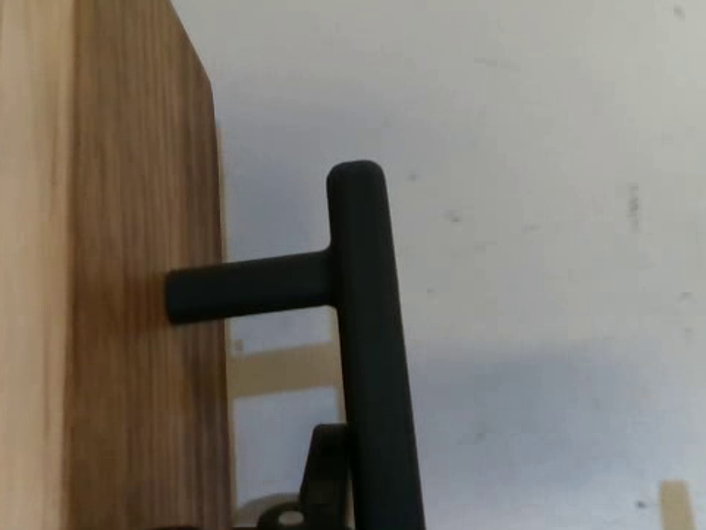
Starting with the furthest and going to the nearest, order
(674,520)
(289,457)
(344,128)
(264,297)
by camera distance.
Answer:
(344,128), (289,457), (674,520), (264,297)

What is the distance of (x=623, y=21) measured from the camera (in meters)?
0.302

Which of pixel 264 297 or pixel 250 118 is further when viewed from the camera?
pixel 250 118

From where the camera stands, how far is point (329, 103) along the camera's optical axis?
308 mm

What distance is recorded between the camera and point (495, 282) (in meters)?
0.273

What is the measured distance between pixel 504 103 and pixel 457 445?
11.6 centimetres

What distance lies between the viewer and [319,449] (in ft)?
0.559

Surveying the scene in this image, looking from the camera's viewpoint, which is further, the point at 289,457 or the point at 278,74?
the point at 278,74

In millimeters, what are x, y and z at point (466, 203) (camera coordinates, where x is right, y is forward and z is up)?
(36, 285, 20)

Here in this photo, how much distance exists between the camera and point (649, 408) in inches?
9.85

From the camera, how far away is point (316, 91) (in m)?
0.310

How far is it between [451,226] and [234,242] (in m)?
0.071

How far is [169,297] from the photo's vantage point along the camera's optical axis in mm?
205

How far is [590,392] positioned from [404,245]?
7.3 centimetres

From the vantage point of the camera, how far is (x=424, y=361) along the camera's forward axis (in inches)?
10.48

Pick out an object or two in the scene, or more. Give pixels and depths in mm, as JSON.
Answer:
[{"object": "handle", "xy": [369, 366], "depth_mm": 181}]

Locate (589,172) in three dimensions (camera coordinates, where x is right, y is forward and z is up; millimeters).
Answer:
(75, 282, 29)

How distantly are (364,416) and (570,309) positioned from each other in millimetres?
110
